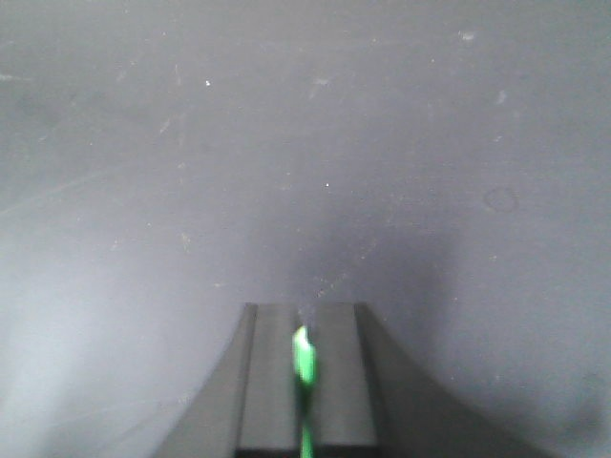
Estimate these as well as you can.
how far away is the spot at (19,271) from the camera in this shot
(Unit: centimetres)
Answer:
25.7 centimetres
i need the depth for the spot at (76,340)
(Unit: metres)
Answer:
0.229 metres
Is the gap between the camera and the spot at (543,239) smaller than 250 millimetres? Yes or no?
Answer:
Yes
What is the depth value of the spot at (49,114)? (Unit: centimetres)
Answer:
29.7 centimetres
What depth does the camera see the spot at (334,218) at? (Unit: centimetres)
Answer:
21.1 centimetres
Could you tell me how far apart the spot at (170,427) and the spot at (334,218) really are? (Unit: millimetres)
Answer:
132 millimetres
